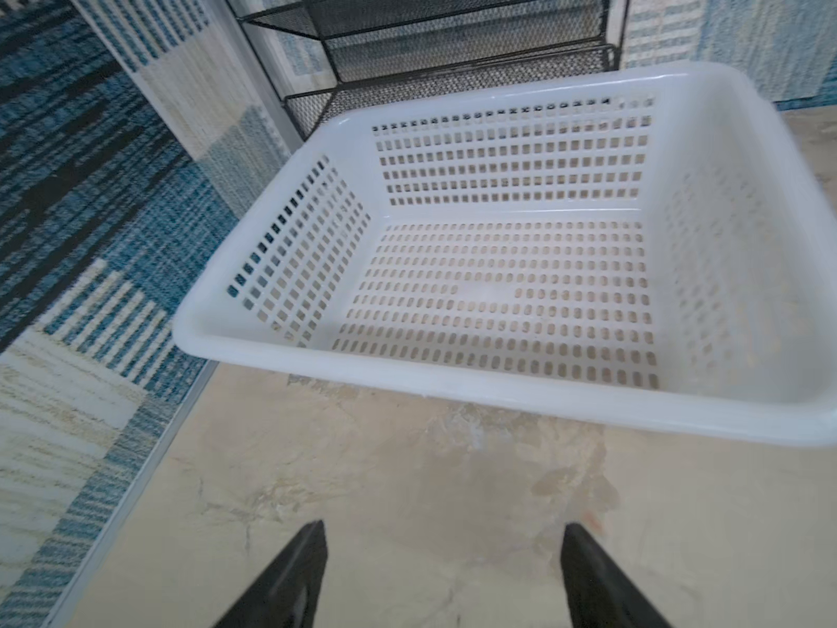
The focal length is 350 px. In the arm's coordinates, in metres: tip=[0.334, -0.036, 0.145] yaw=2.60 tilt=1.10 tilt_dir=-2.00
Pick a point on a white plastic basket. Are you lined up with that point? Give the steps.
White plastic basket: pixel (576, 247)
Spot straight below the gripper: (493, 543)
Gap right in the picture: about 0.093 m
Gap up in the picture: about 0.205 m
Picture right, in the arm's axes = (cos(yaw), sin(yaw)) = (cos(2.60), sin(2.60)) = (-0.857, 0.516)
Picture up, in the arm's axes = (-sin(yaw), cos(yaw)) = (-0.516, -0.857)
Move = gap right * picture right + gap up * picture up = 0.093 * (-0.857, 0.516) + 0.205 * (-0.516, -0.857) = (-0.185, -0.128) m
Goal = tip + move = (0.334, -0.036) + (-0.185, -0.128) = (0.149, -0.164) m
Length of the move = sqrt((-0.185)^2 + (-0.128)^2) = 0.225 m
Lined up (within 0.02 m)? 0.225 >= 0.02, so no
